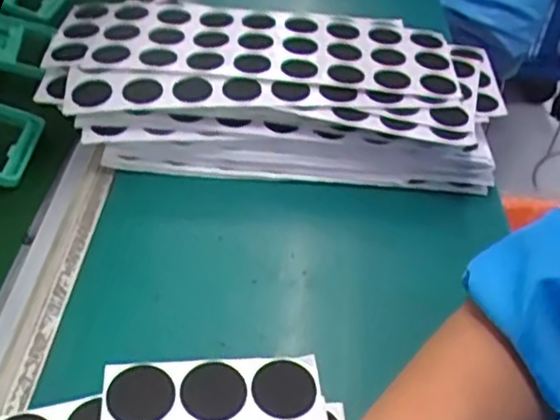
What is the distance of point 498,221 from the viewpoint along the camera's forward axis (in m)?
0.54

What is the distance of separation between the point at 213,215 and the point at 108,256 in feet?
0.27

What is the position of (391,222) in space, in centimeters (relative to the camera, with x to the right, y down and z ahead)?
(8.3, 0.9, 49.7)

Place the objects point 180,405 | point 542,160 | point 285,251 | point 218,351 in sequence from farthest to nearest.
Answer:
point 542,160
point 285,251
point 218,351
point 180,405

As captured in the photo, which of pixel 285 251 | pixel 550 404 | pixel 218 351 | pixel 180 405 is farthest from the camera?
pixel 285 251

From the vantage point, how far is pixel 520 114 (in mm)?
1920

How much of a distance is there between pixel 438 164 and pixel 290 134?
0.12 meters

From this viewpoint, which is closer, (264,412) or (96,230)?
(264,412)

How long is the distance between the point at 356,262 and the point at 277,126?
12.8 centimetres

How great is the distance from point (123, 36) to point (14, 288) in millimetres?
237

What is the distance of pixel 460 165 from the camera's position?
1.684 ft

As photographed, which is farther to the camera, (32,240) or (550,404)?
(32,240)

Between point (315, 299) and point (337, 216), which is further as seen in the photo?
point (337, 216)

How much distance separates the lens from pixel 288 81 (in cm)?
52.2

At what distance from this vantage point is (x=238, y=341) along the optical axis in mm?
408

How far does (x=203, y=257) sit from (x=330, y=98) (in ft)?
0.53

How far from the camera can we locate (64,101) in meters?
0.50

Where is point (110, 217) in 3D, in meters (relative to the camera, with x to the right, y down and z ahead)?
(-0.122, 0.006, 0.481)

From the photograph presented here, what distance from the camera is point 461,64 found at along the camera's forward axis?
58.5 cm

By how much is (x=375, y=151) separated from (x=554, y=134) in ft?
4.82

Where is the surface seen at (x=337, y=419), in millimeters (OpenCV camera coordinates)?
(32, 116, 371)

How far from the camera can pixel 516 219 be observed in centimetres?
110.8

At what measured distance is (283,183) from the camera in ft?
1.70
